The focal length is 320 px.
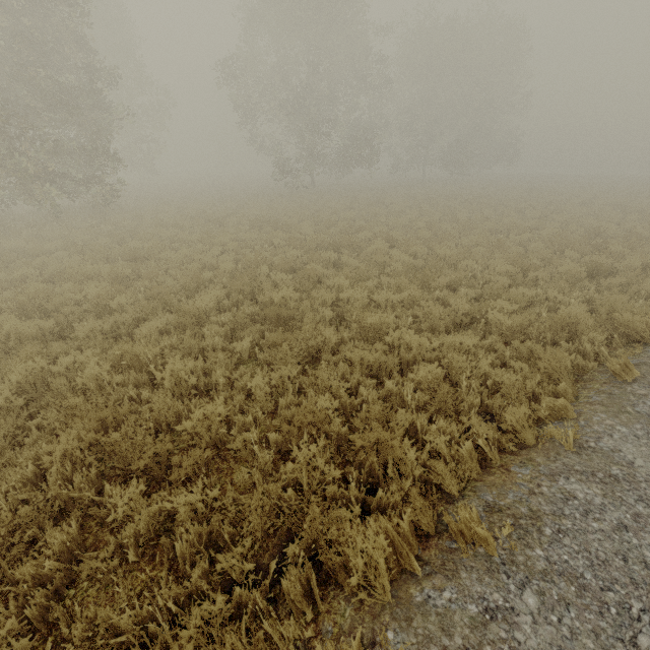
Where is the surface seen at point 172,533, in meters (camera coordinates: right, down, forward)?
(-1.55, 2.11, 3.29)

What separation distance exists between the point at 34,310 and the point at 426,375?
8699mm

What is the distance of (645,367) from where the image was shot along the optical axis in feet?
16.2

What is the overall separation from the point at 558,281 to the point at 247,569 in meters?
8.85

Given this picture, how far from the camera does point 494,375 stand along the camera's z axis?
198 inches

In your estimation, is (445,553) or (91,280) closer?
(445,553)

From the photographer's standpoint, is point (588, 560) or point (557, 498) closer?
point (588, 560)

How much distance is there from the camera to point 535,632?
7.15 feet

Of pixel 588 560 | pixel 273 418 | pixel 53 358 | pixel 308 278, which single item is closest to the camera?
pixel 588 560

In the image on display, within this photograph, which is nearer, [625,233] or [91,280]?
[91,280]

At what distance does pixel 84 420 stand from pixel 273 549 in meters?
2.74

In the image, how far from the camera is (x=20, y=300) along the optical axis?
723 cm

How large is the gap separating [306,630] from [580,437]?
3.51 m

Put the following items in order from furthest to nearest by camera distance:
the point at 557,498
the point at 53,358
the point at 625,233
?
the point at 625,233 > the point at 53,358 > the point at 557,498

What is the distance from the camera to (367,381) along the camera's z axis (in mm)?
5086

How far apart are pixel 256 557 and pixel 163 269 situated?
930 centimetres

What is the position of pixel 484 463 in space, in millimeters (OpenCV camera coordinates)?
(1901, 1648, 3863)

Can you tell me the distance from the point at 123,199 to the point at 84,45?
10.7 m

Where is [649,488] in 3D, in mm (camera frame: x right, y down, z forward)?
(3095, 1555, 3100)

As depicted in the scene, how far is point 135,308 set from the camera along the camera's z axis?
7.57 meters

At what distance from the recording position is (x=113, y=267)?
904 centimetres

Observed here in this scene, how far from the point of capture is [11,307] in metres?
7.06
